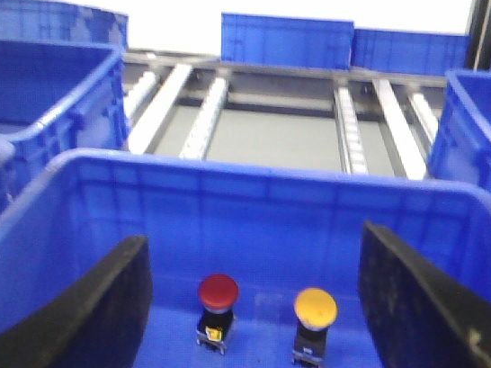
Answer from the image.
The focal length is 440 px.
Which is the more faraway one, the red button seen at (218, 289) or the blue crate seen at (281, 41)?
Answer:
the blue crate
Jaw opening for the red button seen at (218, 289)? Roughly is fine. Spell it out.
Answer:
four centimetres
